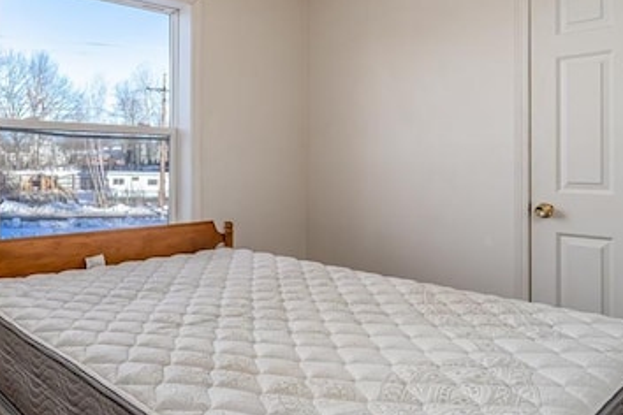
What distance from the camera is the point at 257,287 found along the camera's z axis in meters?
2.10

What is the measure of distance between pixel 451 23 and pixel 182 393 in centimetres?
254

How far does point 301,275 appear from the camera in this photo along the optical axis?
2319 millimetres

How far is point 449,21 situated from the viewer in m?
3.00

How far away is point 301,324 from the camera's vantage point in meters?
1.67

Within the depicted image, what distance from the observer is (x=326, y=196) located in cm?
366

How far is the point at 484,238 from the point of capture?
9.70 ft

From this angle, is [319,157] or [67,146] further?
[319,157]

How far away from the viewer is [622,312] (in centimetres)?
259

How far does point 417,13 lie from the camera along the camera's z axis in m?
3.12

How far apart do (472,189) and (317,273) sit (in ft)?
3.58

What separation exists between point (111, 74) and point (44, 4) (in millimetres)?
483

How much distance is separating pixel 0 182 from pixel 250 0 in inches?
73.2

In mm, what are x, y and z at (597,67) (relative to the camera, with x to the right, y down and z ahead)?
(1255, -632, 2567)

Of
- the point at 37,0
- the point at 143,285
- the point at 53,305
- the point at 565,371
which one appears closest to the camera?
the point at 565,371

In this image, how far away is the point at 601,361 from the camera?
1398 millimetres

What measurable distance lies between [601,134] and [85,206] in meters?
2.48

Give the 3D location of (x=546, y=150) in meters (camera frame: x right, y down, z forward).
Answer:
(1.10, -0.28, 2.74)

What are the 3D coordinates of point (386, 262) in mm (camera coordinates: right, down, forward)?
(429, 325, 3367)

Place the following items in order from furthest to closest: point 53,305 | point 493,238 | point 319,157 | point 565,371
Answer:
1. point 319,157
2. point 493,238
3. point 53,305
4. point 565,371

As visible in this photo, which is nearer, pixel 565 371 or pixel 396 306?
pixel 565 371

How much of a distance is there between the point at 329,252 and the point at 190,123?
128cm

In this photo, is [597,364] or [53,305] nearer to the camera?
[597,364]
